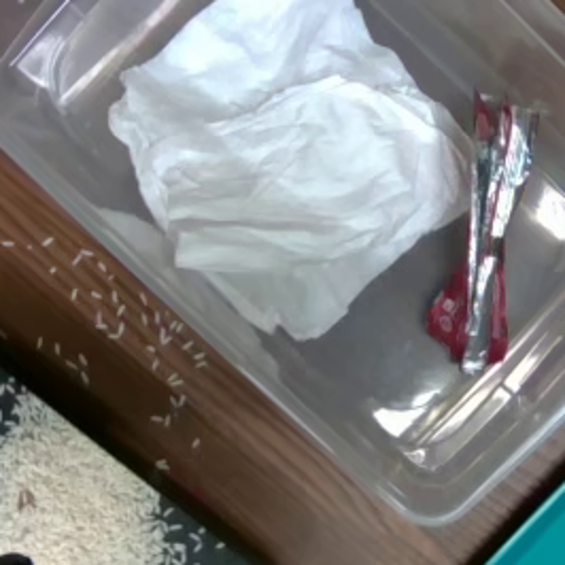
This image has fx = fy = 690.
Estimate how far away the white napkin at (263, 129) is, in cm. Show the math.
Physical size ≈ 15.6 cm
Endpoints: (181, 30), (380, 270)
Apparent size = √((380 − 181)² + (270 − 30)²) = 312 px
Distance = focal length × physical size ÷ apparent size = 690 × 15.6 ÷ 312 = 34.5 cm
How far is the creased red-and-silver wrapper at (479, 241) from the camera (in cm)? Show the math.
Physical size ≈ 12.5 cm
Endpoints: (462, 367), (499, 102)
Apparent size = √((499 − 462)² + (367 − 102)²) = 268 px
Distance = focal length × physical size ÷ apparent size = 690 × 12.5 ÷ 268 = 32.2 cm
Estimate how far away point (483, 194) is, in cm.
30.5
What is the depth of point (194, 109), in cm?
33.9
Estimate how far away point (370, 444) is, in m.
0.37
